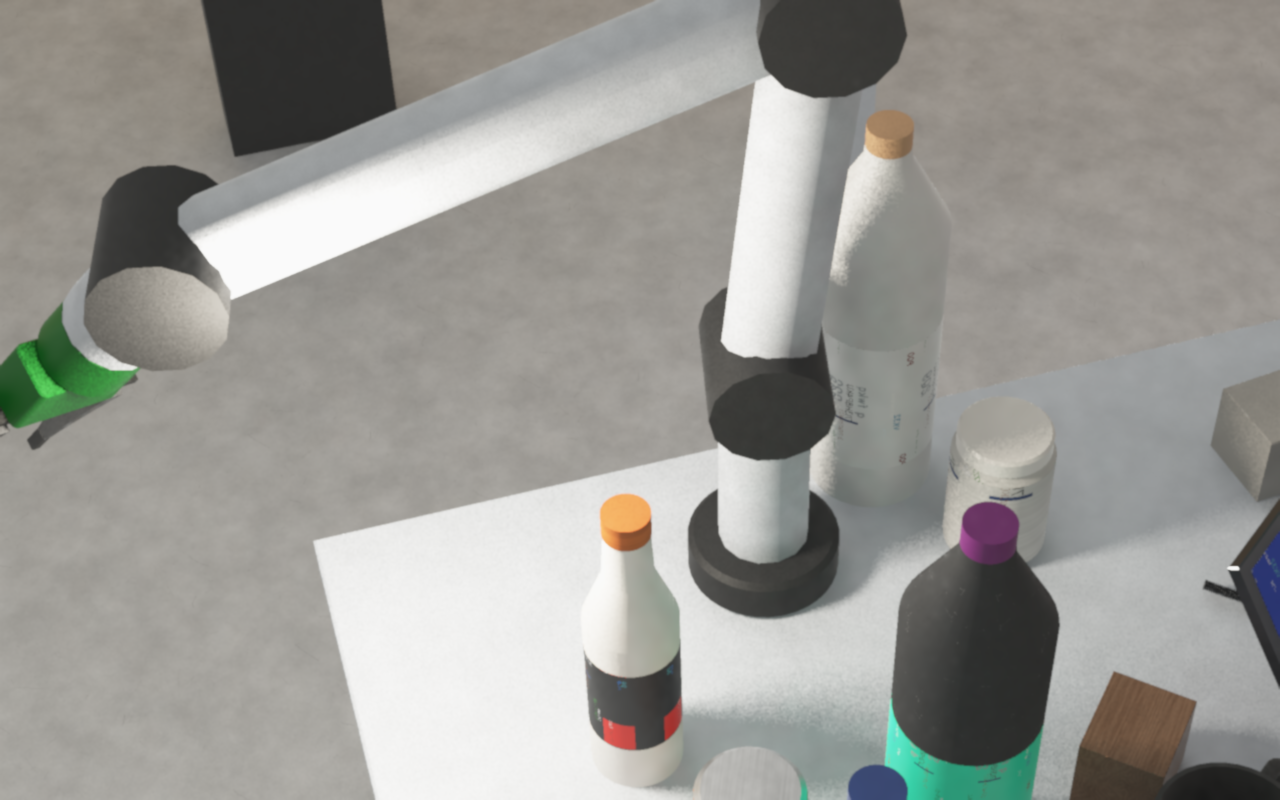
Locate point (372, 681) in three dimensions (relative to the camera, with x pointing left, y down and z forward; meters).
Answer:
(0.179, 0.189, 1.504)

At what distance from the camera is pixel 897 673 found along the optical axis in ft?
4.112

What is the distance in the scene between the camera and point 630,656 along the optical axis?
1.342 metres

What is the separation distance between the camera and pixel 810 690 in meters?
1.488

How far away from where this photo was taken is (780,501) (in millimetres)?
1478

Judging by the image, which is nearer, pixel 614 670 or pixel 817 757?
pixel 614 670

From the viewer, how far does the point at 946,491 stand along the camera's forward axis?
1.549 meters

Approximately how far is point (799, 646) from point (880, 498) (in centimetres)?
14.0

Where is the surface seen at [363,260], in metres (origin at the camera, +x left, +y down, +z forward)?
(0.377, -0.190, 3.061)

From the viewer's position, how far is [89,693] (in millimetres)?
2556

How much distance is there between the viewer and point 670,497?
161.2 cm

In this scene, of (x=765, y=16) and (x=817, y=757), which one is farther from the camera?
(x=817, y=757)

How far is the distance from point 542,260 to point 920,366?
1580 mm

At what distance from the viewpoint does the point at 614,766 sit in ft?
4.686

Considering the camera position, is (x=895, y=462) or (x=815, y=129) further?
(x=895, y=462)

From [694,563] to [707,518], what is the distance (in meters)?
0.035

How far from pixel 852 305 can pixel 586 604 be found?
0.907ft

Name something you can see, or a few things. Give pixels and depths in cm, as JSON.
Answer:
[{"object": "block", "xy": [1132, 742], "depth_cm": 137.8}]
